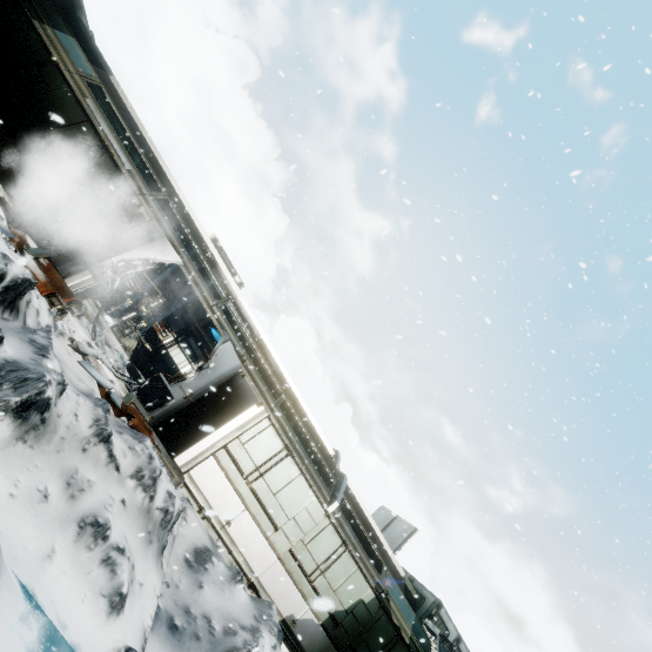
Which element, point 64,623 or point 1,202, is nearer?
point 64,623

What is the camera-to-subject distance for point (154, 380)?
58.2 ft

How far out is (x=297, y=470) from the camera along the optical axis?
11314mm

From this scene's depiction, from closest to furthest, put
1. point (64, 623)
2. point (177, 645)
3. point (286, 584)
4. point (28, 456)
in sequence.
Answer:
point (64, 623), point (28, 456), point (177, 645), point (286, 584)

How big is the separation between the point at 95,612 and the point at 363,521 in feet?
37.8

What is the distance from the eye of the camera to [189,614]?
6633mm

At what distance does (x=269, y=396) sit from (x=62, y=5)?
14182mm

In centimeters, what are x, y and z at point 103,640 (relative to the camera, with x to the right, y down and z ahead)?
(-270, 383, 474)

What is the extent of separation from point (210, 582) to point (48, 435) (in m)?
4.64

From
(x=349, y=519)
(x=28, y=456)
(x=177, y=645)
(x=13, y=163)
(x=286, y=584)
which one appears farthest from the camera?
(x=349, y=519)

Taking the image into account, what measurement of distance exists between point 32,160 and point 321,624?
14.7 meters

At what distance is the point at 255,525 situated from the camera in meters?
10.7

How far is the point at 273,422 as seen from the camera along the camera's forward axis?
1116 centimetres

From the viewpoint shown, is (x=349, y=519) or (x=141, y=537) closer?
(x=141, y=537)

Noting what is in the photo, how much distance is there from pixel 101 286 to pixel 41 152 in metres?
8.59

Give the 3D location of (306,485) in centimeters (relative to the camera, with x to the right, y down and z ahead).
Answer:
(-59, 480, 1137)

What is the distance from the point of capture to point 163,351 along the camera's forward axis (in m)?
18.0

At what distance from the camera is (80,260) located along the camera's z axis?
9471 mm

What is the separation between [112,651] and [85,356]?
17.7 feet

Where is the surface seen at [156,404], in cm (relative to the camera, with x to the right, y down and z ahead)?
(-442, 206, 1009)

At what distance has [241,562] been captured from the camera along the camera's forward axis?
1050 cm

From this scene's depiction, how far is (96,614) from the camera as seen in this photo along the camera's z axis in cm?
483

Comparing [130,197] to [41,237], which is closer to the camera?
[41,237]
